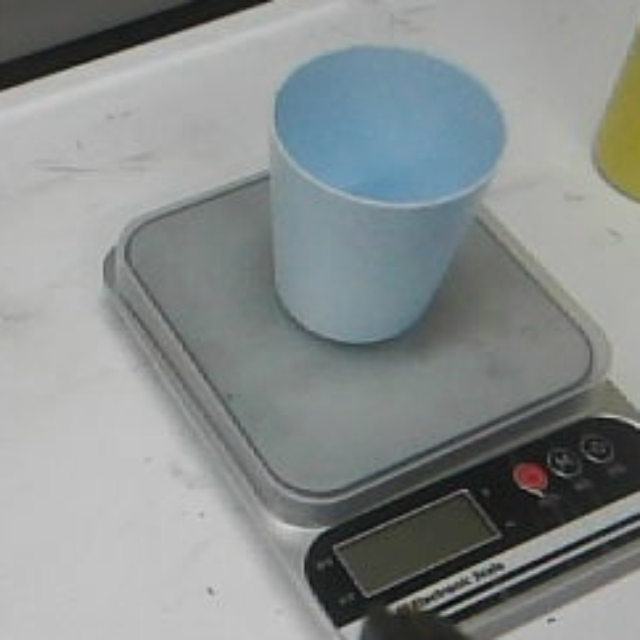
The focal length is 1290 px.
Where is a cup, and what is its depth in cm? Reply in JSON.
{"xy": [390, 133], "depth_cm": 44.3}
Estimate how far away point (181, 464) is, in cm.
47.8
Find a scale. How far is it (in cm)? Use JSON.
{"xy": [453, 469], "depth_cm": 44.9}
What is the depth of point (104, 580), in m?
0.448
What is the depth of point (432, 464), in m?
0.441
